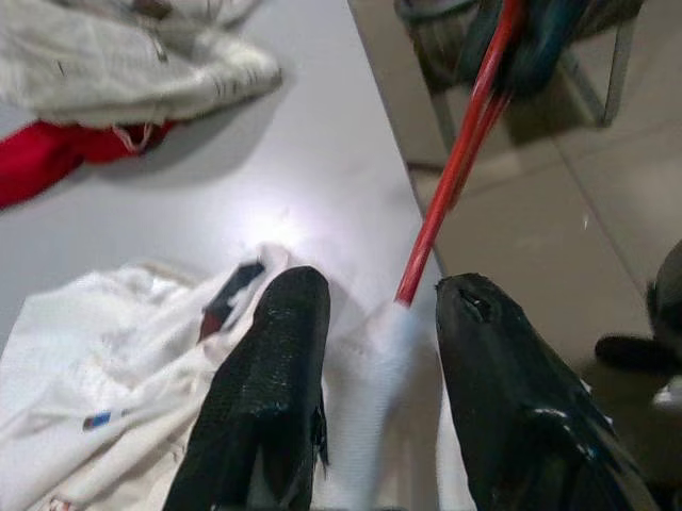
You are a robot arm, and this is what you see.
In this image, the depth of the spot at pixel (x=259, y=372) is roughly 2.5 inches.
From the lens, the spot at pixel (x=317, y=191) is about 14.5 inches away.
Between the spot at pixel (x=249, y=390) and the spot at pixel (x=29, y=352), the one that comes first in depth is the spot at pixel (x=249, y=390).
